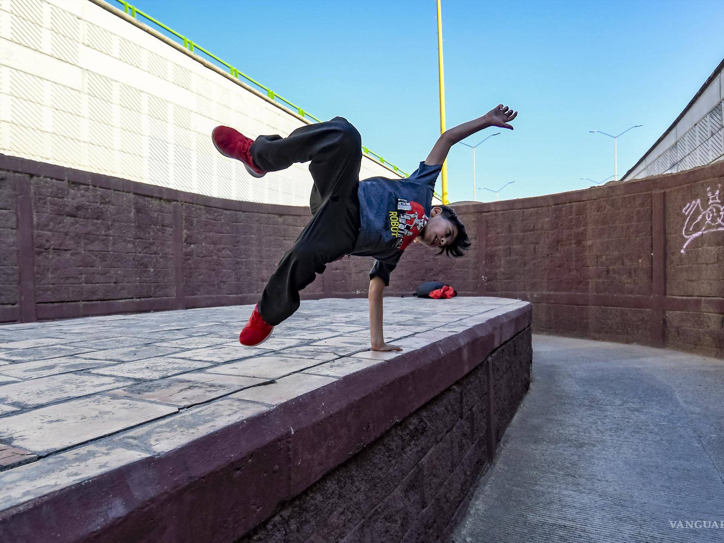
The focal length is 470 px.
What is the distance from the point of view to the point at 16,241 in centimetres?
646

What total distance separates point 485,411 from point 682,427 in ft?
6.21

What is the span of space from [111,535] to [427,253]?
37.1 feet

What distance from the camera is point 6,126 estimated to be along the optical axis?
10.3 meters

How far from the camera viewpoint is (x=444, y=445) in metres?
2.92

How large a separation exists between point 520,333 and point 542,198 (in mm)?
5369

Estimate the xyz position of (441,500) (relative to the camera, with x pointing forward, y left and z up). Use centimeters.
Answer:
(281, -47, -135)

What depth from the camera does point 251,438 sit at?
4.68ft

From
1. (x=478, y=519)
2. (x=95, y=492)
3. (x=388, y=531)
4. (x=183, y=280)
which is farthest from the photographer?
(x=183, y=280)

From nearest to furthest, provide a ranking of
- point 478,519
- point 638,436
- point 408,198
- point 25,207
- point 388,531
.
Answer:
point 388,531 → point 408,198 → point 478,519 → point 638,436 → point 25,207

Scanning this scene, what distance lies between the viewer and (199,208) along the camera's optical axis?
9.49 meters

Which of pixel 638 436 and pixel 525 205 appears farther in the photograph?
pixel 525 205

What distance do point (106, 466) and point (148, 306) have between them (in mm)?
7725

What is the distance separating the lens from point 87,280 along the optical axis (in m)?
7.30

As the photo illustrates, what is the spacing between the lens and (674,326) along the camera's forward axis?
7696 millimetres

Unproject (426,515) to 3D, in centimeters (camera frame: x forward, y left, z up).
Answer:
(258, -35, -133)

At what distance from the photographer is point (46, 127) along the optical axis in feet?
36.4

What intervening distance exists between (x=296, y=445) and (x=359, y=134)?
58.5 inches

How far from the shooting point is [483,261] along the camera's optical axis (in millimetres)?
11054

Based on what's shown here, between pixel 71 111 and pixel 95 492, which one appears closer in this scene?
pixel 95 492

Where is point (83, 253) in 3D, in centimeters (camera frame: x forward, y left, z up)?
(727, 422, 27)

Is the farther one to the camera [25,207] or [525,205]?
[525,205]

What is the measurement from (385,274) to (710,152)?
936 inches
